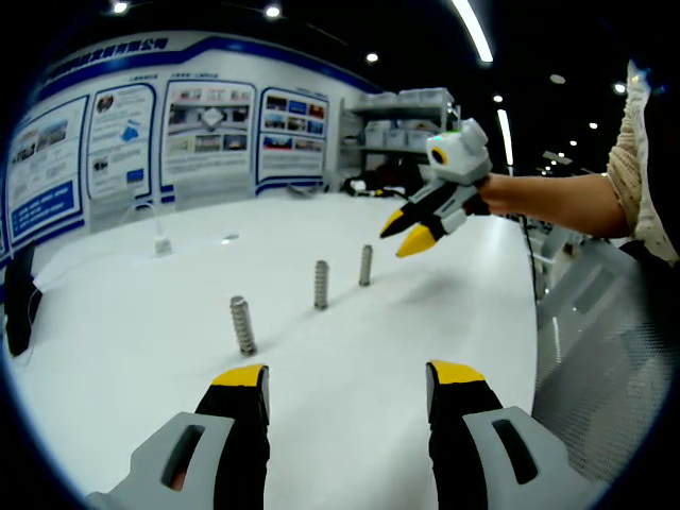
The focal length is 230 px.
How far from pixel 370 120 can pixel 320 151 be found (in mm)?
1159

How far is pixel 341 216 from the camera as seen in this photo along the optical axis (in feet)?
2.472

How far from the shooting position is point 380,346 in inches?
8.10

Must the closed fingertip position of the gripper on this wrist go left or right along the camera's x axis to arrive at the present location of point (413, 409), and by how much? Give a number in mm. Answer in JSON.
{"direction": "right", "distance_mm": 50}

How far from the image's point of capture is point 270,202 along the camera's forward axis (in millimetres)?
993

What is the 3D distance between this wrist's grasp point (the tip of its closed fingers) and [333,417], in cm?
5.7

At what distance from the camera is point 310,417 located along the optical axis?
131 mm

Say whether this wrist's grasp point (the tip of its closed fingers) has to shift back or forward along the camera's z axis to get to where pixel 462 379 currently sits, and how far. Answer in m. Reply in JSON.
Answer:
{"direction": "back", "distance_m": 0.036}

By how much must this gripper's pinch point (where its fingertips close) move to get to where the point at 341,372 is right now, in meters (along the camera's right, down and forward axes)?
(-0.005, 0.036, 0.059)

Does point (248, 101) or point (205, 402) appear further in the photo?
point (248, 101)

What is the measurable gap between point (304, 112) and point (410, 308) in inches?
106.01

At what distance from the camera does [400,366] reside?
18.2 cm

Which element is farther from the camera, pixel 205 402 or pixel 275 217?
pixel 275 217

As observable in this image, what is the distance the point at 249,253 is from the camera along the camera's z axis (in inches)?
15.69

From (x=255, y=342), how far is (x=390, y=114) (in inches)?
124.83

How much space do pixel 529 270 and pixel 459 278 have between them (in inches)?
10.45

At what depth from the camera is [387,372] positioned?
6.90 inches

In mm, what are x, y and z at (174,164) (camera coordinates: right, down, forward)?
(-1475, -844, 1437)

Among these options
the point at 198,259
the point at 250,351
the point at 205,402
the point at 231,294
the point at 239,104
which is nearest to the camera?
the point at 205,402

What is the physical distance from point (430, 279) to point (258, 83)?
247.6 cm

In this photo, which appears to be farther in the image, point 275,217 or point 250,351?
point 275,217

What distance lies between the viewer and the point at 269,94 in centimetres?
180.6

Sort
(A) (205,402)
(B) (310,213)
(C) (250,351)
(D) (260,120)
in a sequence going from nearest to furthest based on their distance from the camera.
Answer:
(A) (205,402) < (C) (250,351) < (B) (310,213) < (D) (260,120)

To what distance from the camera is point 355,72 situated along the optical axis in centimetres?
250.1

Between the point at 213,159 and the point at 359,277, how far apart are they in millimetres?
2090

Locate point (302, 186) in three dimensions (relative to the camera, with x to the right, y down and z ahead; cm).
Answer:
(-49.2, -89.0, 258.7)

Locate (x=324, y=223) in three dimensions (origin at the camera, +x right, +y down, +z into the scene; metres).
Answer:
(-0.053, -0.105, 0.639)
